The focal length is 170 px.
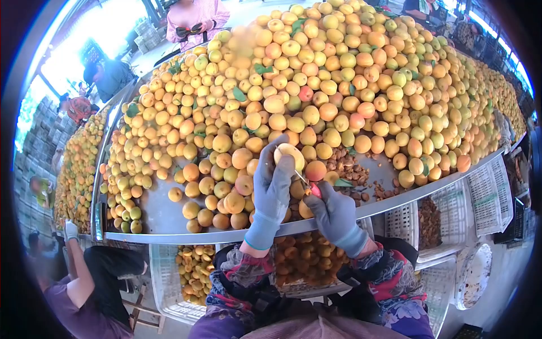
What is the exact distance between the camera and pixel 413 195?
326 millimetres

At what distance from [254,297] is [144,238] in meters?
0.36

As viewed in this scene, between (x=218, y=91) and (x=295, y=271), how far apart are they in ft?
2.13

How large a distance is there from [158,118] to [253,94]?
346 mm

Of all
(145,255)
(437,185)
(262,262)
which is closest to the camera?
(262,262)

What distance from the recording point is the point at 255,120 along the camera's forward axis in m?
0.41

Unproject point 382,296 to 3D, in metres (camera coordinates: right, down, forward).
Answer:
(0.196, 0.236, 0.220)

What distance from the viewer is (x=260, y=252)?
260 millimetres

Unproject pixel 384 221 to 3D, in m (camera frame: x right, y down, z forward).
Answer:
(0.521, 0.249, 0.716)

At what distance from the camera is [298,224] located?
414 millimetres

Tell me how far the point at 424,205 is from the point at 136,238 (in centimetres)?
122.0

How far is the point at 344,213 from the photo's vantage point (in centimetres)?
24.9

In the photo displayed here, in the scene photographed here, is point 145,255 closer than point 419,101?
No

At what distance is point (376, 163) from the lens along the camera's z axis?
0.42 m

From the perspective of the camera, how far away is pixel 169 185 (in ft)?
1.58

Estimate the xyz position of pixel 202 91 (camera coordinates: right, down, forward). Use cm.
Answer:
(-24.5, -25.5, 47.5)

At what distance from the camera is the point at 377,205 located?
329mm

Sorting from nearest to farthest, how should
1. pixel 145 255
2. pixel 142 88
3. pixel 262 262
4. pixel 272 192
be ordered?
pixel 272 192 → pixel 262 262 → pixel 142 88 → pixel 145 255

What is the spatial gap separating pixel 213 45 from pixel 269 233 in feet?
1.76

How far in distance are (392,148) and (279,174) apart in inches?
13.95

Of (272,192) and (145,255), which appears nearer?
(272,192)

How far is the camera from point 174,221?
433 mm

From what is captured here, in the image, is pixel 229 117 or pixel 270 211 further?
pixel 229 117
